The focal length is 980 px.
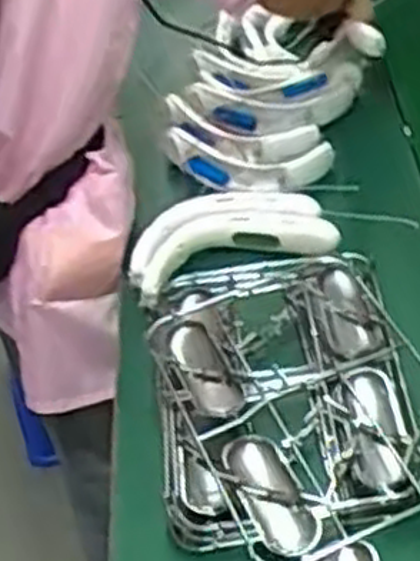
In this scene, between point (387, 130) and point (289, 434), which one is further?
point (387, 130)

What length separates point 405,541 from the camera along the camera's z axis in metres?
0.822

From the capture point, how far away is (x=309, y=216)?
1127 mm

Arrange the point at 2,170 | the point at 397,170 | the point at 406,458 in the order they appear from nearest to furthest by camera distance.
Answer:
the point at 406,458, the point at 2,170, the point at 397,170

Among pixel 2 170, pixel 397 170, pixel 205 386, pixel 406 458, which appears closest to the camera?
pixel 406 458

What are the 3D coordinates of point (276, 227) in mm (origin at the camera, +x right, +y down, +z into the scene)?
(77, -61, 1141)

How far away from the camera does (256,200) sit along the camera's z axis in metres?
1.148

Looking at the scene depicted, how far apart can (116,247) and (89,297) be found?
8.4 centimetres

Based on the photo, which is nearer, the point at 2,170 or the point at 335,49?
the point at 2,170

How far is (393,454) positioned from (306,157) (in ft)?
1.525

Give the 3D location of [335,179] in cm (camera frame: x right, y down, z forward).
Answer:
(15.8, -12.8, 123.9)

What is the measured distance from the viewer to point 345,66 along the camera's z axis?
1337 millimetres

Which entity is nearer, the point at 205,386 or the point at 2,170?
the point at 205,386

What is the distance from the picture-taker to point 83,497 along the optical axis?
141.4cm

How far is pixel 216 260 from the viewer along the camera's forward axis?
112.2 centimetres

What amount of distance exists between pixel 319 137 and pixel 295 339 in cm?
35.3

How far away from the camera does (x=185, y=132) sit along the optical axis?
127.7 cm

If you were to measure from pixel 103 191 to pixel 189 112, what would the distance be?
230 mm

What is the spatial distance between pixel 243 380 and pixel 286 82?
544 millimetres

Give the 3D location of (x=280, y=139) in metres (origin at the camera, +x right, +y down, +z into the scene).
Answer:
(0.091, -0.181, 1.269)

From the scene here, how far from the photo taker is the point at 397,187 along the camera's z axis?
1.232m

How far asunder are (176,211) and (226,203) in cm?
6.0

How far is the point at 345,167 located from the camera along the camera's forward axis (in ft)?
4.121
